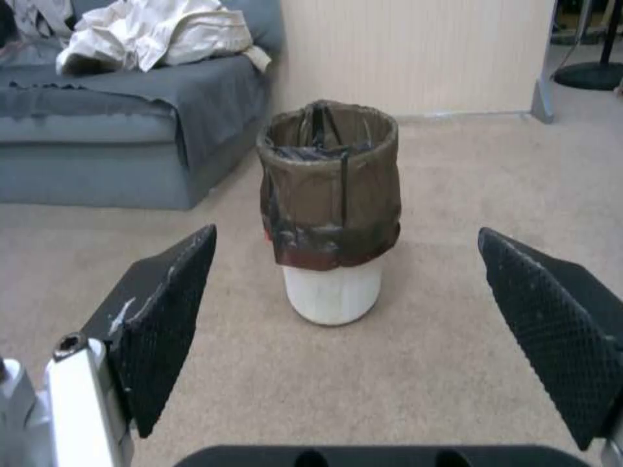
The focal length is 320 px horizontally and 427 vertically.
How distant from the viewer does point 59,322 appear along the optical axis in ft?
2.185

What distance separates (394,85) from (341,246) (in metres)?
1.152

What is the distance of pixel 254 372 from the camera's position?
0.533 m

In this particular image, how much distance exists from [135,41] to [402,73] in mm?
1076

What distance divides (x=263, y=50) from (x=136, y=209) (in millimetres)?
760

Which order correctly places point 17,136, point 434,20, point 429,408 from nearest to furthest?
point 429,408, point 17,136, point 434,20

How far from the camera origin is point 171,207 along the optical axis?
1.005 metres

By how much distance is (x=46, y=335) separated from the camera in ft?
2.098

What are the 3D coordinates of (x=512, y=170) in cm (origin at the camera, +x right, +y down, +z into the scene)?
(64.0, -16.4, 101.2)

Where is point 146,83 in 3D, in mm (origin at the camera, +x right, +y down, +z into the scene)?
(-481, -342, 931)

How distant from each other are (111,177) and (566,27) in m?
4.279

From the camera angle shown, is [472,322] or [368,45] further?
[368,45]

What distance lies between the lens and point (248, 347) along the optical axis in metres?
0.573

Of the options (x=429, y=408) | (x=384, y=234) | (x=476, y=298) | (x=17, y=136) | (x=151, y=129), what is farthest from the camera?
(x=17, y=136)

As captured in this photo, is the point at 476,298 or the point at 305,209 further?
the point at 476,298

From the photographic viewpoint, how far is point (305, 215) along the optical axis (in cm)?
49.3

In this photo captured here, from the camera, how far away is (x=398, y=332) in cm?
56.9

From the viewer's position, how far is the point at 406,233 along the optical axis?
0.800 meters

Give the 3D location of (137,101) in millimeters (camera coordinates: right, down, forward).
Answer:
(-472, -282, 869)

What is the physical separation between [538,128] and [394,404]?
1229 mm

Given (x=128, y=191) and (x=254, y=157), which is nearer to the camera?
(x=128, y=191)

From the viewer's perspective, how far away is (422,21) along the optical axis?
135.6 cm

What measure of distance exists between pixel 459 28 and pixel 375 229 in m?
1.175
